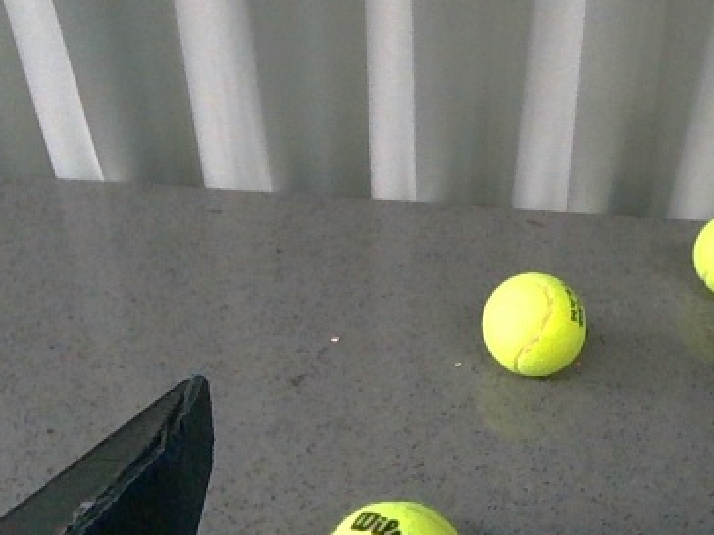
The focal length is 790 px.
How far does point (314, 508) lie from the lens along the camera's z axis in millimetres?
425

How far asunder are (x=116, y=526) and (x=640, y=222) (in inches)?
26.43

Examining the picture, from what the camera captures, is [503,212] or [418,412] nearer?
[418,412]

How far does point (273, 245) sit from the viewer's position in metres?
0.66

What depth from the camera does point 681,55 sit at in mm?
619

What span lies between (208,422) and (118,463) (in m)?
0.02

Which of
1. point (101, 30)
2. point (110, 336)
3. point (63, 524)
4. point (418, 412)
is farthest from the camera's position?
point (101, 30)

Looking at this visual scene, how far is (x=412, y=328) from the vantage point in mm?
559

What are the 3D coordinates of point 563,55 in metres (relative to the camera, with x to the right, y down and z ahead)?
(0.168, -0.172, 0.615)

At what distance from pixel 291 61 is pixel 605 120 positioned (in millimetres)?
275

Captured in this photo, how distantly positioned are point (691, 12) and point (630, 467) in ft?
1.23

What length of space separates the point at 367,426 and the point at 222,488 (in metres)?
0.09

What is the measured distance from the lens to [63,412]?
497 millimetres

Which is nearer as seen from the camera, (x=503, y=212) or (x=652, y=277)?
(x=652, y=277)

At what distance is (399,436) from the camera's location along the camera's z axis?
469 millimetres

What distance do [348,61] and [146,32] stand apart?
17.8cm

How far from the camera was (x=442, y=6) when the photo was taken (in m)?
0.62

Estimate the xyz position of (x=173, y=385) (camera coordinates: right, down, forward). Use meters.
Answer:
(-0.114, 0.074, 0.514)

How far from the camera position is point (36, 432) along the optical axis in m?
0.48

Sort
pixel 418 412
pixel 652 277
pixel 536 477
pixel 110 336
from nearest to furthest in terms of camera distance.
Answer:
pixel 536 477
pixel 418 412
pixel 110 336
pixel 652 277

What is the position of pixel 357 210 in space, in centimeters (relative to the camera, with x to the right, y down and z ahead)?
(0.3, -5.1, 70.9)

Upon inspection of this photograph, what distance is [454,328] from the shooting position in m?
0.56

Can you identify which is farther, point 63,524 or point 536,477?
point 536,477
